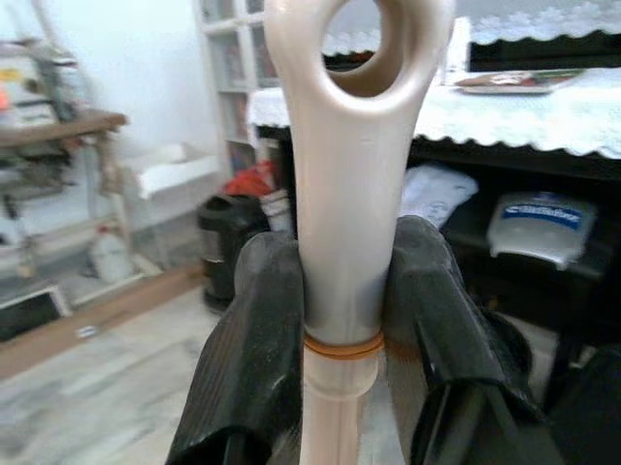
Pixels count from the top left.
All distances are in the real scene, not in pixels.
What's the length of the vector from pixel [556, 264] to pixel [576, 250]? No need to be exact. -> 6 cm
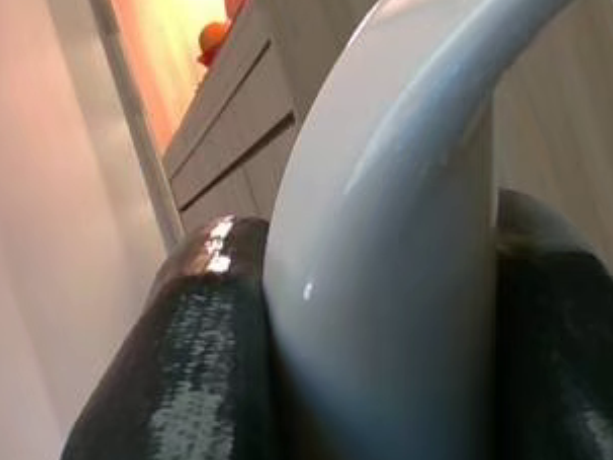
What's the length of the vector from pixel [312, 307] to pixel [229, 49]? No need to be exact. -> 112 cm
